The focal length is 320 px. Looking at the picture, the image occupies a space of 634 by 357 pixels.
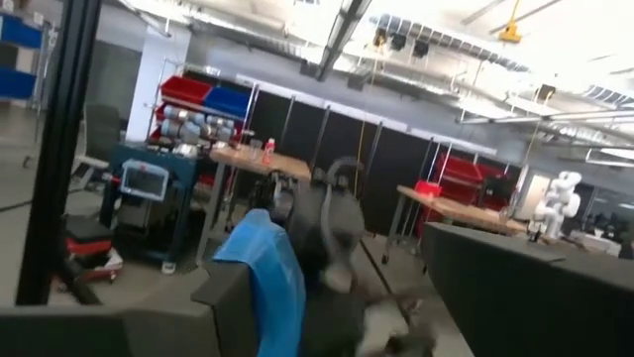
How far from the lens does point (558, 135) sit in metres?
4.824

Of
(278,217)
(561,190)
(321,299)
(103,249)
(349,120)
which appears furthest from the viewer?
(349,120)

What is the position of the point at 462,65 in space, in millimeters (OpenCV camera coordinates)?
(2105, -1679, 4656)

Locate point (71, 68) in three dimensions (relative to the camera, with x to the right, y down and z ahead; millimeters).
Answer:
(-372, -169, 478)

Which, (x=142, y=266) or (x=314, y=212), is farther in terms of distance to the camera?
(x=142, y=266)

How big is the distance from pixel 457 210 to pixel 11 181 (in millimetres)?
4360

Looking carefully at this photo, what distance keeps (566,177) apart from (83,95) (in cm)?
345.7

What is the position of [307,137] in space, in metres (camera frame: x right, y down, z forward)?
(-0.140, -0.567, 4.196)

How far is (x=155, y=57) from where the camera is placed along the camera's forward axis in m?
4.592

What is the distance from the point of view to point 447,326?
9.363ft

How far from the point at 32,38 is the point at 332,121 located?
3478mm

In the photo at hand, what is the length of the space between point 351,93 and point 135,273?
3695 millimetres

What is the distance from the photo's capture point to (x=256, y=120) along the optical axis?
3.993 metres

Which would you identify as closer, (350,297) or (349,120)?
(350,297)

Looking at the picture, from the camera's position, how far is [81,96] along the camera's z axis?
496 mm

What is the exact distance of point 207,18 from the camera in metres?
4.578

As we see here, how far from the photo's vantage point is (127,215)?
8.106ft

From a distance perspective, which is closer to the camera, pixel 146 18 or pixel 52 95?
pixel 52 95

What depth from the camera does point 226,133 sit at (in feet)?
10.518

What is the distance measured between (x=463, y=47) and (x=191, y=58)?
3.754 m

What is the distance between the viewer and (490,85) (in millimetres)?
4717

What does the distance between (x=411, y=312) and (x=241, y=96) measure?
292.9 centimetres

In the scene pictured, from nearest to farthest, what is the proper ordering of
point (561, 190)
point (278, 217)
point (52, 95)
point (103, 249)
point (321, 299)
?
point (321, 299) → point (278, 217) → point (52, 95) → point (103, 249) → point (561, 190)
